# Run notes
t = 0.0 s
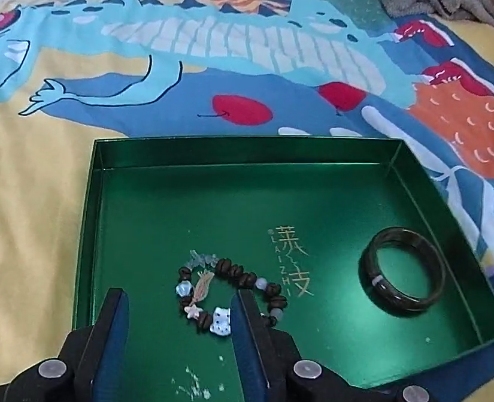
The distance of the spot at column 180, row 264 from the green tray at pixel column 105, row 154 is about 5 inches.
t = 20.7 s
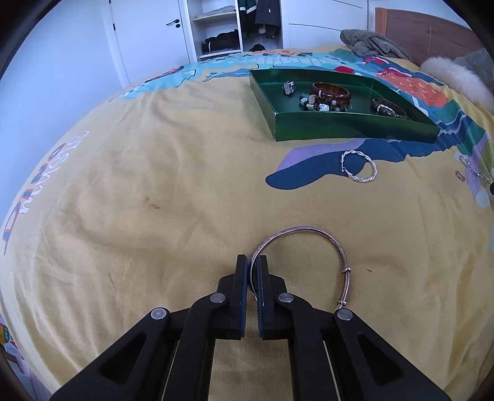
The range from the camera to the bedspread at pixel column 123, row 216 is 6 inches.
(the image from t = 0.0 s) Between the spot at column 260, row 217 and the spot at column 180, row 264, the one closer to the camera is the spot at column 180, row 264.
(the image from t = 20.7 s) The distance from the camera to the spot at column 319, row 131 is 7 inches.
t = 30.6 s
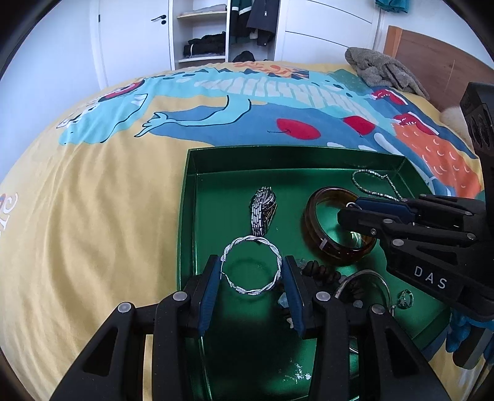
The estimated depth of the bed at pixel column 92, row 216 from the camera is 6 inches.
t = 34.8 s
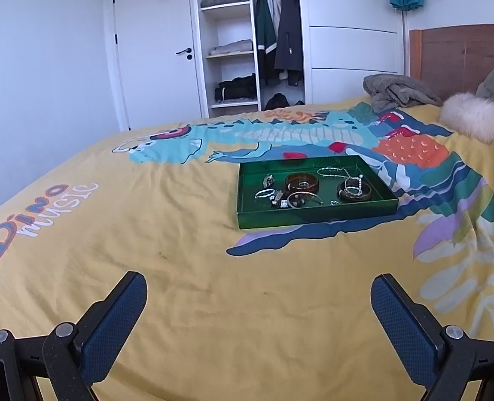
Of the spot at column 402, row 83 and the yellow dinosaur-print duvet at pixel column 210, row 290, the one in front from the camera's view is the yellow dinosaur-print duvet at pixel column 210, row 290.
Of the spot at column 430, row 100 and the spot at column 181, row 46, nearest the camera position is the spot at column 430, row 100.
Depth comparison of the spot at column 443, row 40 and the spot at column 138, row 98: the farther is the spot at column 138, row 98.
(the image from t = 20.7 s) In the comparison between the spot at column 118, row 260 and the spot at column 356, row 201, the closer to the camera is the spot at column 118, row 260.
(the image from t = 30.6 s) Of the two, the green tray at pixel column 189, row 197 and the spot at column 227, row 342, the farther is the green tray at pixel column 189, row 197.
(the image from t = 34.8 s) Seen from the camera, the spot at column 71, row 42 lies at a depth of 64 inches.
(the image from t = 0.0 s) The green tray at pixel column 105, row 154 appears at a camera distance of 12 inches.
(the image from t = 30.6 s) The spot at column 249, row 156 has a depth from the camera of 7 inches.
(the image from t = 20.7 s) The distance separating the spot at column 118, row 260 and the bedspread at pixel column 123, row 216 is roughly 2 inches.
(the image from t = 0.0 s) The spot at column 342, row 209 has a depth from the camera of 13 inches.
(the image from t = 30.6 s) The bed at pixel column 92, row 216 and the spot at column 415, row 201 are 12 inches apart.
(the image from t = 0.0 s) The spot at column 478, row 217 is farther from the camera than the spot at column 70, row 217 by 2 inches.
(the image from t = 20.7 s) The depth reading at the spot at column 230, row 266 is 5 inches.
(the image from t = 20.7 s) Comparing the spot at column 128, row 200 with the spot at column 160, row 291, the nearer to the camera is the spot at column 160, row 291.
